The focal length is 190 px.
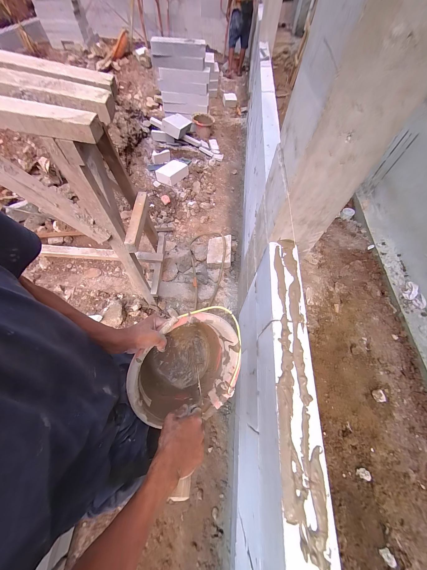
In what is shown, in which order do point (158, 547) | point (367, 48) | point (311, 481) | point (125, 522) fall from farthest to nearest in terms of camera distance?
point (158, 547), point (311, 481), point (367, 48), point (125, 522)

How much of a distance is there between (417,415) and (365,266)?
99.6 centimetres

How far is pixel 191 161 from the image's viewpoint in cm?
193.9

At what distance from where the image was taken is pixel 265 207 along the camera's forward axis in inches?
30.36

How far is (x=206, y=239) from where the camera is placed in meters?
1.658

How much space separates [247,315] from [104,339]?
2.504ft

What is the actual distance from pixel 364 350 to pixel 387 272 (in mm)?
691

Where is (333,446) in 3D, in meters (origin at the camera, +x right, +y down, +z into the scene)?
(0.654, 0.877, 1.026)

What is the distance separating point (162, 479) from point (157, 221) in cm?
166.4

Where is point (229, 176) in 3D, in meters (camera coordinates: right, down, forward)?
(0.172, -1.144, 1.991)

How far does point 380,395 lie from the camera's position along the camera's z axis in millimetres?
1107

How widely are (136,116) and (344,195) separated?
6.850 feet

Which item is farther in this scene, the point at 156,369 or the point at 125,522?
the point at 156,369

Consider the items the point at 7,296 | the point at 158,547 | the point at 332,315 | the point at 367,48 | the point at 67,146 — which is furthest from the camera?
the point at 332,315

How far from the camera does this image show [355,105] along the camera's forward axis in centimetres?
35.0

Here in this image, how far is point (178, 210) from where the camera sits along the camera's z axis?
1.729 m

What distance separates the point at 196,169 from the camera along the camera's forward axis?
1937 millimetres

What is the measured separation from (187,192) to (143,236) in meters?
0.633

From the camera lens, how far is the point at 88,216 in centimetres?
70.6

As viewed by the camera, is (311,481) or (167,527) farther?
(167,527)

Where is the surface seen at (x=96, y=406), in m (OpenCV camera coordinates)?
(-0.187, 0.195, 0.303)

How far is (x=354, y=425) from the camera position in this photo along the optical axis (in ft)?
3.473

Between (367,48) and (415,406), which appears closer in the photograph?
(367,48)
